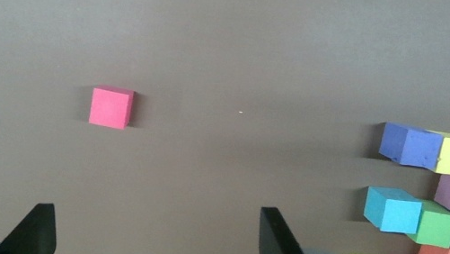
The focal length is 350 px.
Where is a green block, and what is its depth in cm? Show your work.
Pixel: (437, 224)
Opposite edges: (427, 244), (443, 207)
Size in the image = √((443 - 427)² + (244 - 207)²) = 40 px
Actual size ≈ 7.2 cm
Depth = focal length · actual size / size in the image = 350 · 7.2 / 40 = 63.0 cm
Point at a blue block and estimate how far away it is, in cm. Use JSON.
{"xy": [393, 211], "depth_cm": 59.2}
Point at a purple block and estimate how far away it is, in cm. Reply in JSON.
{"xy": [449, 195], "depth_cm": 62.1}
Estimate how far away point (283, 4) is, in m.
0.61
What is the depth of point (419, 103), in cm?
62.6
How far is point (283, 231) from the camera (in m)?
0.13
